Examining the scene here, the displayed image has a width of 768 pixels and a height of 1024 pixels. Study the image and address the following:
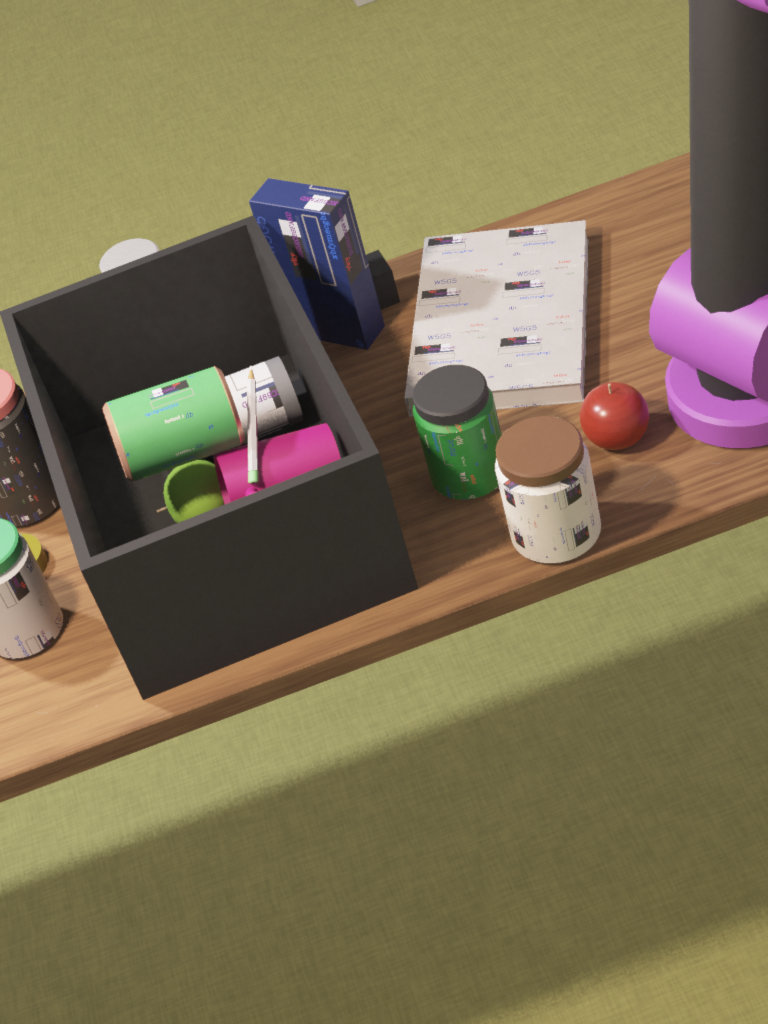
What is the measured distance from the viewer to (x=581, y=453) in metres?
1.54

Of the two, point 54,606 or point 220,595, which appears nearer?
point 220,595

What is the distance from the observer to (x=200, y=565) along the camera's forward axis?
1513mm

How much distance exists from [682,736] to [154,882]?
0.70 metres

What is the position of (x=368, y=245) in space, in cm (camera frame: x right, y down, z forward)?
(-2.7, -46.4, 318.6)

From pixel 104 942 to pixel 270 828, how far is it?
25.2cm

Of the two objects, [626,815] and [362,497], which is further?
[626,815]

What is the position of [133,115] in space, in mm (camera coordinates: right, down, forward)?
(-499, -789, 3641)

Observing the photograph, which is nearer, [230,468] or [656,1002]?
[230,468]

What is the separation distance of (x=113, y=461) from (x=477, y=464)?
1.285 feet

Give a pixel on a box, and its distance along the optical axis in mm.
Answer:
(321, 258), 1789 mm

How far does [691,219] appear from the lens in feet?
5.13

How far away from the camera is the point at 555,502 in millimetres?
1545

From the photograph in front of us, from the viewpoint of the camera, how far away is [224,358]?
1.85 metres

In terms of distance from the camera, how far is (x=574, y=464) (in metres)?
1.53

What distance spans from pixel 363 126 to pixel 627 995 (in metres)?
1.89

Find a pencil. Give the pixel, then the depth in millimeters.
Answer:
(252,429), 1624 millimeters

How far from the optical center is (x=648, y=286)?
1.84 metres

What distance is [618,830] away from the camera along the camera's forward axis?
88.74 inches
